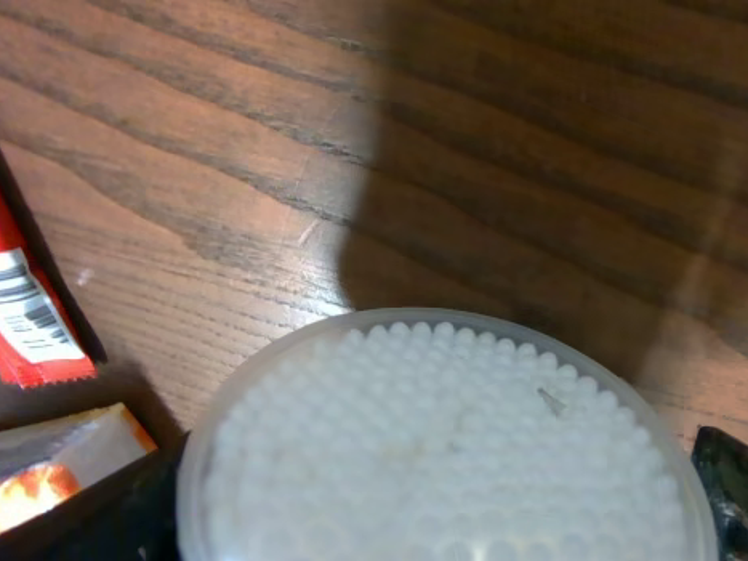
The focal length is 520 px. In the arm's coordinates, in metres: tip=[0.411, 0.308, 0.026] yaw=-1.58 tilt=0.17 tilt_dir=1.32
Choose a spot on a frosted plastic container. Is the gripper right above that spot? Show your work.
Frosted plastic container: pixel (281, 518)
Where the gripper would land: (471, 376)
Offset right in the image ≈ -0.020 m
Offset up in the image ≈ 0.011 m (measured in the arm's xy plane; from this camera angle, the point appears below the landing spot)
Image right, in the arm's axes = (cos(yaw), sin(yaw)) = (cos(-1.58), sin(-1.58)) = (-0.009, -1.000)
Image up, in the arm's axes = (-sin(yaw), cos(yaw)) = (1.000, -0.009)
Move = offset right * image right + offset up * image up = -0.020 * (-0.009, -1.000) + 0.011 * (1.000, -0.009) = (0.011, 0.020) m
New position = tip + move = (0.411, 0.308) + (0.011, 0.020) = (0.422, 0.328) m
Length of the move = sqrt(0.011^2 + 0.020^2) = 0.023 m
Lined up (within 0.02 m)? 0.023 >= 0.02, so no
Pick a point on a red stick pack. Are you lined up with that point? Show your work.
Red stick pack: pixel (13, 318)
Where the gripper would land: (471, 376)
Offset right in the image ≈ -0.117 m
Offset up in the image ≈ 0.010 m
Image right, in the arm's axes = (cos(yaw), sin(yaw)) = (cos(-1.58), sin(-1.58)) = (-0.009, -1.000)
Image up, in the arm's axes = (-sin(yaw), cos(yaw)) = (1.000, -0.009)
Move = offset right * image right + offset up * image up = -0.117 * (-0.009, -1.000) + 0.010 * (1.000, -0.009) = (0.011, 0.117) m
New position = tip + move = (0.411, 0.308) + (0.011, 0.117) = (0.422, 0.425) m
Length of the move = sqrt(0.011^2 + 0.117^2) = 0.118 m
Lined up (within 0.02 m)? 0.118 >= 0.02, so no
